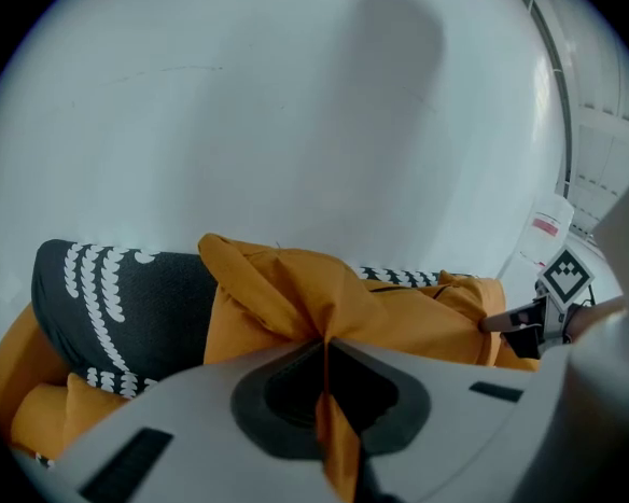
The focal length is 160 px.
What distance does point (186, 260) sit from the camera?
195 millimetres

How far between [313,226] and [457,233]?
378mm

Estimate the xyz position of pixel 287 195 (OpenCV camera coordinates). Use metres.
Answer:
(-0.036, -0.074, 0.207)

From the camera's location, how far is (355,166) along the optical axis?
0.693 ft

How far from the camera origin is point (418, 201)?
26.3 cm

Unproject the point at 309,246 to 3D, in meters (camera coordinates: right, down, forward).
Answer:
(-0.008, -0.008, 0.247)

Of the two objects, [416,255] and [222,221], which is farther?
[416,255]

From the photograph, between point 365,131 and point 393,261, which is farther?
point 393,261

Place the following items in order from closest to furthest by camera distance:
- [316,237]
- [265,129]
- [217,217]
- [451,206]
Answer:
1. [265,129]
2. [217,217]
3. [316,237]
4. [451,206]

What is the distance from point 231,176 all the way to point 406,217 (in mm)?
287

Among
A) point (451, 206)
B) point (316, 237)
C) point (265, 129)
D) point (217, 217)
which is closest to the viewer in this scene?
point (265, 129)

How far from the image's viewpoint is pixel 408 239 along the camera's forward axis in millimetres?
295

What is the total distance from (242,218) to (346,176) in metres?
0.15

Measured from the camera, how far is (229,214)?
0.650 feet

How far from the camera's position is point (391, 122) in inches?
7.51

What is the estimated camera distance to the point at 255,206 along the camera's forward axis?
203mm

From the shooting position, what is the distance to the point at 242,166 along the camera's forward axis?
0.584 feet

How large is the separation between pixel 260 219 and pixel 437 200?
0.33 meters

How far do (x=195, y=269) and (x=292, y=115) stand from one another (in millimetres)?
233

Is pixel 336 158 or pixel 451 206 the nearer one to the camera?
pixel 336 158

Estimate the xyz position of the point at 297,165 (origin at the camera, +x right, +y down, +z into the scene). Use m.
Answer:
(-0.022, -0.110, 0.194)

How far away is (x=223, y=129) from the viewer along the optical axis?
0.15 meters

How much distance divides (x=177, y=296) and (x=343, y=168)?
0.28 m
